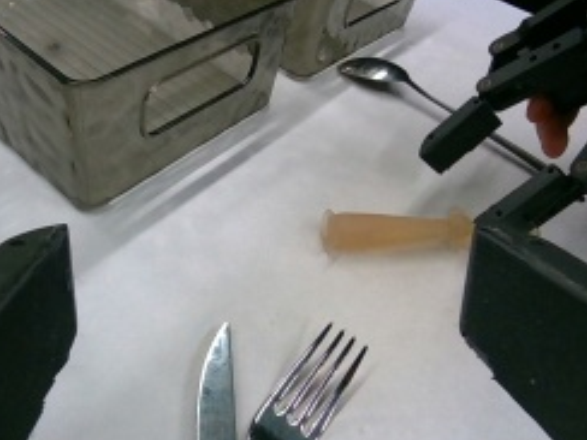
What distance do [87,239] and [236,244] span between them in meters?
0.072

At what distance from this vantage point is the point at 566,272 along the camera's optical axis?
0.269 feet

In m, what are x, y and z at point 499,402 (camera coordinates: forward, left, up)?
(0.235, -0.087, -0.078)

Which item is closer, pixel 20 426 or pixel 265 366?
pixel 20 426

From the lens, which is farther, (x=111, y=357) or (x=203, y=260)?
(x=203, y=260)

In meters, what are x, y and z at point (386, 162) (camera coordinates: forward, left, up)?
(0.327, -0.055, 0.035)

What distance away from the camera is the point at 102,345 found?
205mm

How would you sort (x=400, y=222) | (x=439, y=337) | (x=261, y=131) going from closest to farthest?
1. (x=439, y=337)
2. (x=400, y=222)
3. (x=261, y=131)

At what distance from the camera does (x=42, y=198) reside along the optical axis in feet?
0.807

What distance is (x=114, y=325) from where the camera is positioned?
21.2cm

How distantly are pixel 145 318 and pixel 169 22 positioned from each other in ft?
0.754

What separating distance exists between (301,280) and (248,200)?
5.4 centimetres

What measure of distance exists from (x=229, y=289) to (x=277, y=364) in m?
0.041

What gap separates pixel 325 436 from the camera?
20.5 centimetres

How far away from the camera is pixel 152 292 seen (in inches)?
8.94

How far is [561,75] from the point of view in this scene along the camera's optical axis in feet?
0.869

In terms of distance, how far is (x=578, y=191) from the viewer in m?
0.241

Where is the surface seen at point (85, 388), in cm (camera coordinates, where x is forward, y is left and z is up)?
(19.2, 8.0, -6.5)

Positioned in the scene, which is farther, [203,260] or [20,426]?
[203,260]

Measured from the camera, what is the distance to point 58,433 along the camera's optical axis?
0.586 feet

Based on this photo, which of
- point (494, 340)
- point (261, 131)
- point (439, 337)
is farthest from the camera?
point (261, 131)

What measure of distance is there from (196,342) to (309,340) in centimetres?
5.0

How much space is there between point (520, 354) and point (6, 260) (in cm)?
8.3
